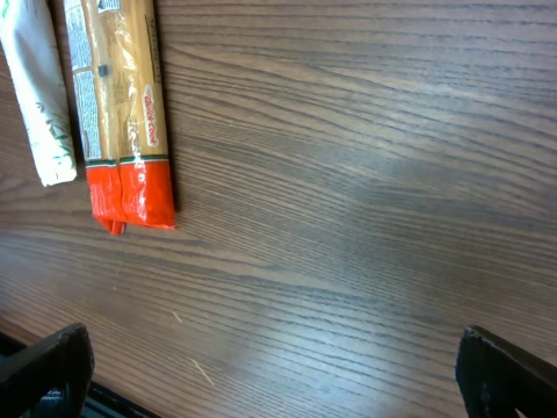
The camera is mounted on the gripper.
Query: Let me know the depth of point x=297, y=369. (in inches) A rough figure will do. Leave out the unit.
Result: 13
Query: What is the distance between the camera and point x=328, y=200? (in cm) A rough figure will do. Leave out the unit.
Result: 30
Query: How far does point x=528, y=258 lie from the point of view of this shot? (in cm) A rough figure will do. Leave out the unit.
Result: 26
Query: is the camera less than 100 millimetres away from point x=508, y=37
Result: no
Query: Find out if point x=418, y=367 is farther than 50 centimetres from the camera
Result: no
